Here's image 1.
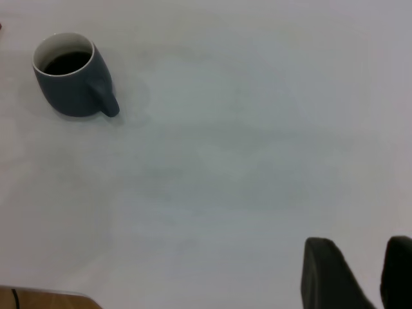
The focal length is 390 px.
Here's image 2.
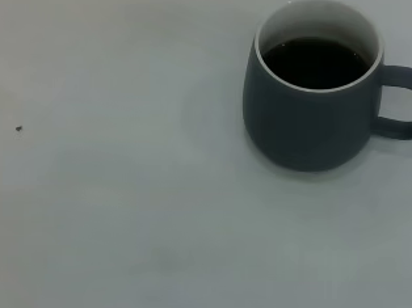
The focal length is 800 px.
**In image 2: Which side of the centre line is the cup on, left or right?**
right

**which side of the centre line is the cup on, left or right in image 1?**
left

